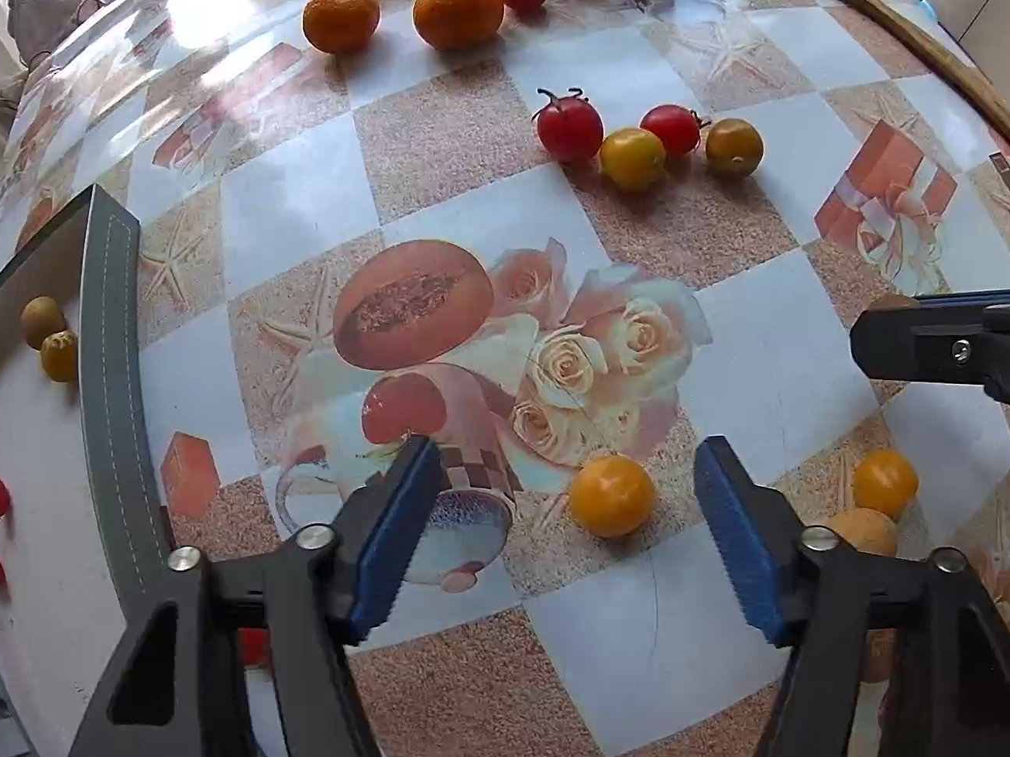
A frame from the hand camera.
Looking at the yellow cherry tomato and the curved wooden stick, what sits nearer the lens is the yellow cherry tomato.
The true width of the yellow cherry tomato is 23 millimeters.
